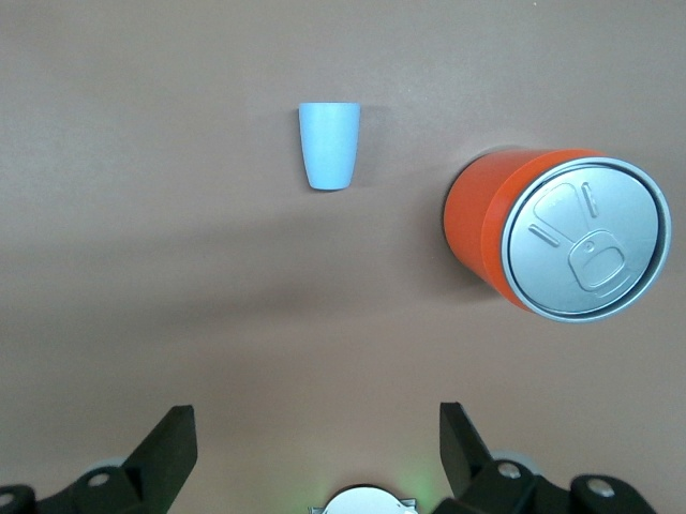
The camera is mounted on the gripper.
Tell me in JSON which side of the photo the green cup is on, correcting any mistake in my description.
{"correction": "the cup is light blue, not green", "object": "light blue cup", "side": "left of the can, in the upper middle of the photo"}
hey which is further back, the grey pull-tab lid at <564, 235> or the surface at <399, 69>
the surface at <399, 69>
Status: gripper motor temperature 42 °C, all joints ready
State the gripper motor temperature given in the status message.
42 °C
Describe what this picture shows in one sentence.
A small light blue cup and an orange can with a silver top rest on a plain greyish-beige surface, with black gripper fingers at the bottom edge.
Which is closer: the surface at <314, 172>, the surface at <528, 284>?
the surface at <528, 284>
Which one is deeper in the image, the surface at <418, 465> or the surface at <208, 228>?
the surface at <418, 465>
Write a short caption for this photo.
Blue cup and orange can near a gripper
